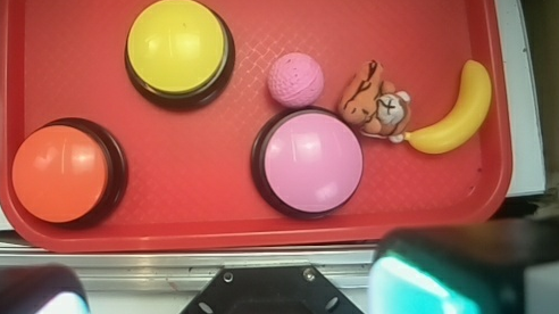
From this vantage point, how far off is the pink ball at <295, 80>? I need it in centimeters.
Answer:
approximately 26.7 cm
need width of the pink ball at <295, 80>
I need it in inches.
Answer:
approximately 1.6 in
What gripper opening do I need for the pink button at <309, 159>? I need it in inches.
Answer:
approximately 2.8 in
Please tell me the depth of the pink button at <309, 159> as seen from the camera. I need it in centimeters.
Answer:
approximately 26.7 cm
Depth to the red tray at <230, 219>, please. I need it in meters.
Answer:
approximately 0.296 m
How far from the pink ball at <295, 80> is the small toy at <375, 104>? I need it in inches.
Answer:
approximately 2.4 in
